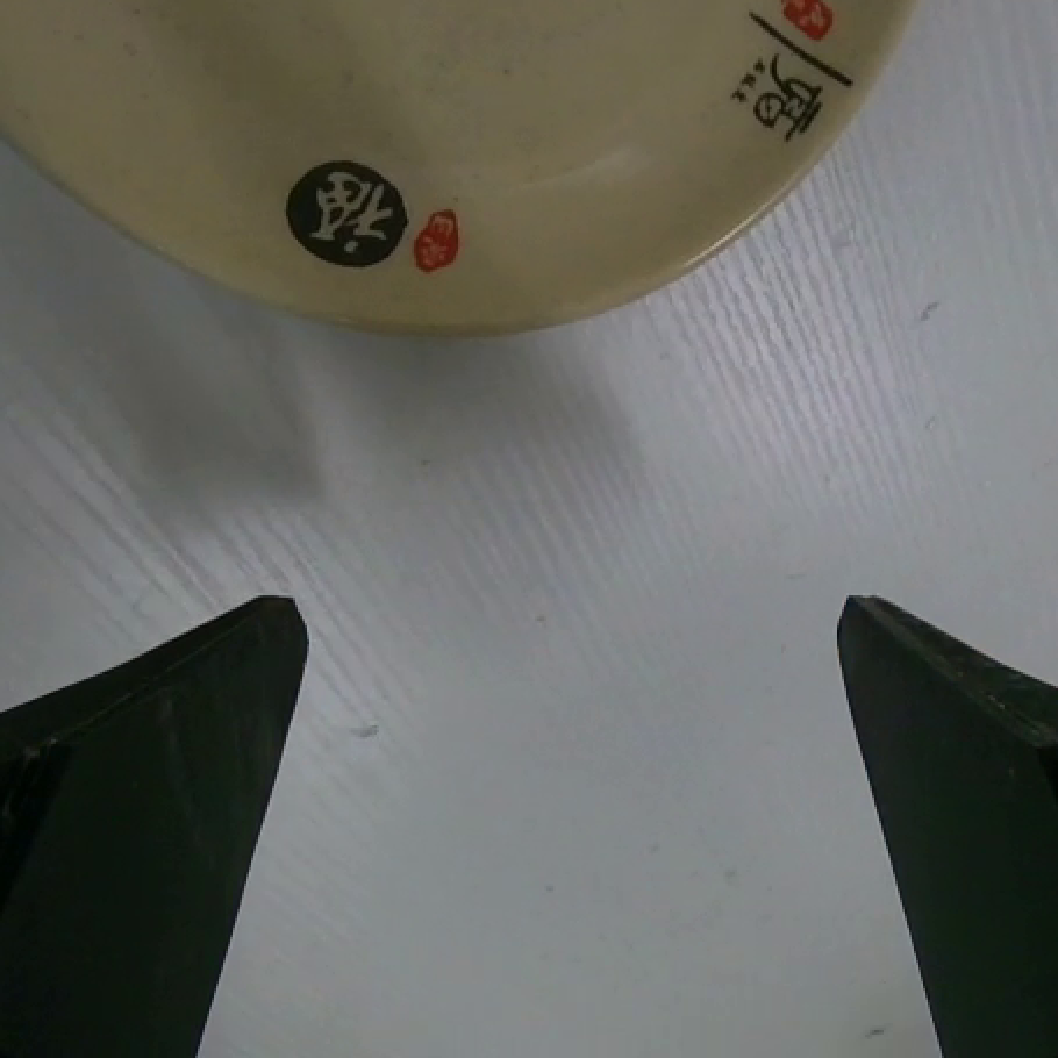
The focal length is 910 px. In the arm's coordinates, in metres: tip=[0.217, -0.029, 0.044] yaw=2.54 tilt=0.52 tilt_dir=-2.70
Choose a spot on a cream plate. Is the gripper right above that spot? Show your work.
Cream plate: at (417, 138)
Going straight down, the gripper lands at: (522, 520)
Error right in the image ≈ -0.015 m
Error up in the image ≈ 0.071 m
Image right, in the arm's axes = (cos(yaw), sin(yaw)) = (cos(2.54), sin(2.54)) = (-0.824, 0.566)
Image up, in the arm's axes = (-sin(yaw), cos(yaw)) = (-0.566, -0.824)
Move = error right × image right + error up × image up = -0.015 × (-0.824, 0.566) + 0.071 × (-0.566, -0.824) = (-0.028, -0.067) m
New position = tip + move = (0.217, -0.029) + (-0.028, -0.067) = (0.189, -0.096) m
Distance to move = √((-0.028)² + (-0.067)²) = 0.073 m
Lined up (within 0.02 m)? 0.073 ≥ 0.02, so no
